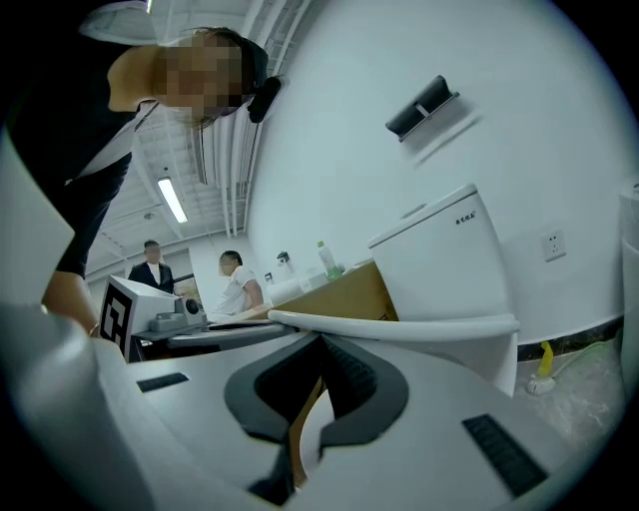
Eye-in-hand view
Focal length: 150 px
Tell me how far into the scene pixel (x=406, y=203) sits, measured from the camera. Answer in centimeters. The range from the camera to pixel (x=406, y=203) is 56.4 cm.
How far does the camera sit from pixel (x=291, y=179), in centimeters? Measured from the camera, pixel (x=291, y=179) is 126.4 cm away.
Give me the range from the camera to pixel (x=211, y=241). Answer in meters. Pixel (x=211, y=241) is at a depth of 3.359 m.
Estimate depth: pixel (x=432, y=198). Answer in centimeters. In this image, the depth of pixel (x=432, y=198) is roughly 47.1 cm.
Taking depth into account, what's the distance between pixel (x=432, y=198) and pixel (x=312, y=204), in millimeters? Straight-line distance, pixel (x=432, y=198) to pixel (x=312, y=204): 829 mm.
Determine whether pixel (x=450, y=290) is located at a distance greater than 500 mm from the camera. Nope.
